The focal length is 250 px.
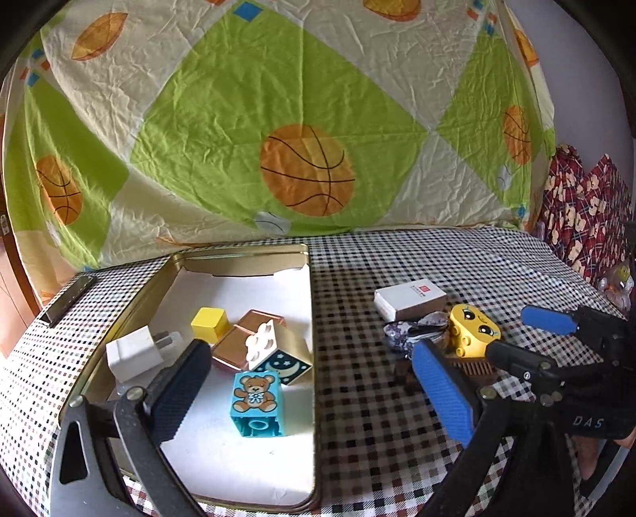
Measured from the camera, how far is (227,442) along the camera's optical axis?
133mm

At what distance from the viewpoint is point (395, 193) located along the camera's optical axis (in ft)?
1.342

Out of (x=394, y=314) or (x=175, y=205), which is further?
(x=175, y=205)

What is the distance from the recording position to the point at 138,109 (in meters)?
0.250

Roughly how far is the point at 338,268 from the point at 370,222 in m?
0.139

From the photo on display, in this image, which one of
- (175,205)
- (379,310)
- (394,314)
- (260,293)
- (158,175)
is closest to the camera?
(394,314)

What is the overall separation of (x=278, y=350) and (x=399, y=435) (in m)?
0.111

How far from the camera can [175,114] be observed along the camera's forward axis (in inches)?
10.87

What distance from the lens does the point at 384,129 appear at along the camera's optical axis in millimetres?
347

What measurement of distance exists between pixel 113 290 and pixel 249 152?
0.329 m

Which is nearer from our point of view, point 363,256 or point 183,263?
point 183,263

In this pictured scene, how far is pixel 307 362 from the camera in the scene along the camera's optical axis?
0.172m

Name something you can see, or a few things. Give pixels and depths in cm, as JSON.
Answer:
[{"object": "gold tin box", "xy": [239, 255], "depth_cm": 32.1}, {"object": "basketball-print quilt", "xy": [302, 119], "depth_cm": 32.1}, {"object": "yellow face block", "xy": [473, 330], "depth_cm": 18.5}, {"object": "white card box", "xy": [410, 298], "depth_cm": 24.3}, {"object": "yellow cube", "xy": [210, 323], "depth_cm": 21.6}, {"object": "teddy-bear block", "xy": [254, 398], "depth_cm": 13.8}]

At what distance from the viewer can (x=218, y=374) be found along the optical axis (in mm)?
187

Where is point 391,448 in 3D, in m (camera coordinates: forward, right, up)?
(0.132, 0.057, -0.125)

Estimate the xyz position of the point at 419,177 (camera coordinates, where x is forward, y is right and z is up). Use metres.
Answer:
(0.399, 0.205, 0.178)

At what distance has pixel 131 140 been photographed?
27.7 centimetres

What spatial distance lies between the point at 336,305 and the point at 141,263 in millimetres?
394
